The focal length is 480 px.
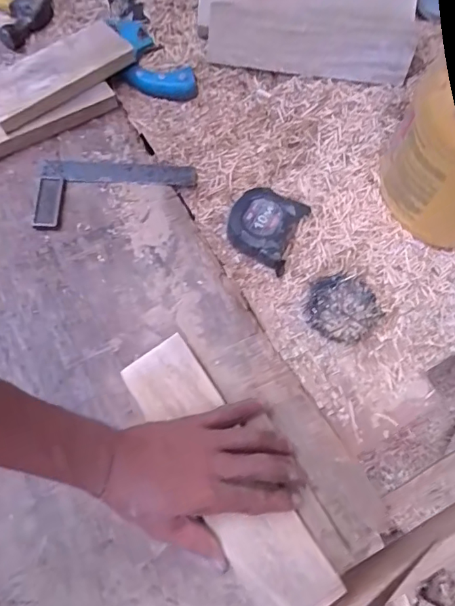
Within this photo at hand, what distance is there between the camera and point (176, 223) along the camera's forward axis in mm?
575

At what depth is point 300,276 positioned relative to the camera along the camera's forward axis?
0.575 meters

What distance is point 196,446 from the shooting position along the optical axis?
1.344 feet

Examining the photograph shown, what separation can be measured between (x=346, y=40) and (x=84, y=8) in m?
0.386

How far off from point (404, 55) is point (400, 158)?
17.8 cm

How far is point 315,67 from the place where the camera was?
64.9cm

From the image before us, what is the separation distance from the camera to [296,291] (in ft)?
1.869

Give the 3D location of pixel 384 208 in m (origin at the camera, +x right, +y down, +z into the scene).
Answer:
(0.190, -0.115, 0.587)

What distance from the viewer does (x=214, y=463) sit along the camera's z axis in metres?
0.401

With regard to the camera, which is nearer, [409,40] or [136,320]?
[136,320]

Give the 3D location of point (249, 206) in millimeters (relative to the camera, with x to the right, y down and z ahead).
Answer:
(26, -114, 566)

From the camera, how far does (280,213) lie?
56.9 centimetres

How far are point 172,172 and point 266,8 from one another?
0.868ft

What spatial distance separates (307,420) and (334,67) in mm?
463

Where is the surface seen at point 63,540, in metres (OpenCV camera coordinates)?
(-0.155, 0.225, 0.439)

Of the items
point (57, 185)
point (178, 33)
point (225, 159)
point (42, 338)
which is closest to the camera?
point (42, 338)

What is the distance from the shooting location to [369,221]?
58.2 centimetres

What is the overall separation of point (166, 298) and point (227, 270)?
83 millimetres

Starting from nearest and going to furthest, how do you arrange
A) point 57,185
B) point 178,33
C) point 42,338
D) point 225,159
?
point 42,338
point 57,185
point 225,159
point 178,33

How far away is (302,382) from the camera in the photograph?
527 millimetres

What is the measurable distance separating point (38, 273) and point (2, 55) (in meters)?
0.338

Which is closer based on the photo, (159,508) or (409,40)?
(159,508)

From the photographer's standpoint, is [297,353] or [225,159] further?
[225,159]
